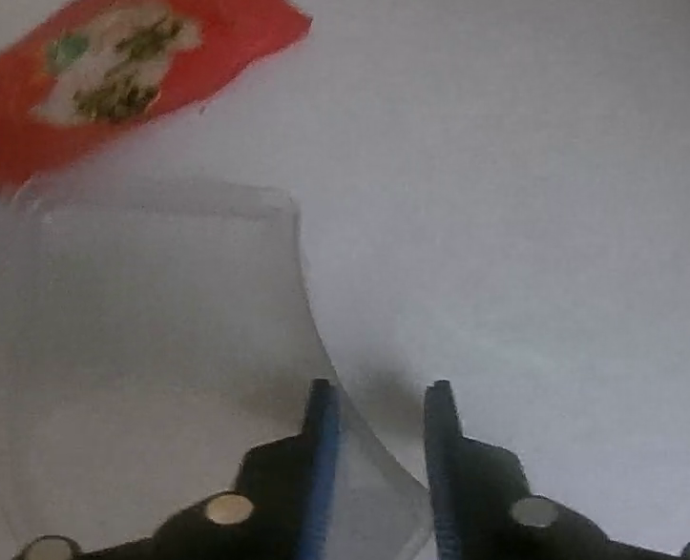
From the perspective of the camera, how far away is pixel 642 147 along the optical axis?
15.8 cm

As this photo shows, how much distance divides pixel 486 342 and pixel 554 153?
6.1 centimetres

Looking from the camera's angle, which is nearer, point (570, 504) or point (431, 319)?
point (570, 504)

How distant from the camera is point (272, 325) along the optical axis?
0.467ft

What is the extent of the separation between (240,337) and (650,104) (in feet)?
0.47

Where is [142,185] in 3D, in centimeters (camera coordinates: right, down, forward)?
(-5.9, -2.7, 16.2)

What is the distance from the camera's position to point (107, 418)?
135mm

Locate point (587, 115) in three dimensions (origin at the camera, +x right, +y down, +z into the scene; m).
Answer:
(0.073, -0.050, 0.163)

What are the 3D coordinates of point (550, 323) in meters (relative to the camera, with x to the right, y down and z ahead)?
(0.050, 0.011, 0.138)

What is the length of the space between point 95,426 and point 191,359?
30 millimetres

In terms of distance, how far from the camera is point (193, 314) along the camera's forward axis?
5.71 inches

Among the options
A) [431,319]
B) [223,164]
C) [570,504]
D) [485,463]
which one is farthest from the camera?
[223,164]

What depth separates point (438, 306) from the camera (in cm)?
14.2

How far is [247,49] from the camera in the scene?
0.18 m

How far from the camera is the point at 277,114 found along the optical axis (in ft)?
0.56

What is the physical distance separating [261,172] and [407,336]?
0.06 meters

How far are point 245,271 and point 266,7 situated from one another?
100 mm

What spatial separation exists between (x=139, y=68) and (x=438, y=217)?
0.369 ft

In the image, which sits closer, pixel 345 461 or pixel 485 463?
pixel 485 463

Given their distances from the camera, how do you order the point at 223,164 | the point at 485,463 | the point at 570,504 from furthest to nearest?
the point at 223,164
the point at 570,504
the point at 485,463

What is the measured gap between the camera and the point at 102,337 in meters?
0.14

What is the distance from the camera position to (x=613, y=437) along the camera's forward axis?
0.411ft
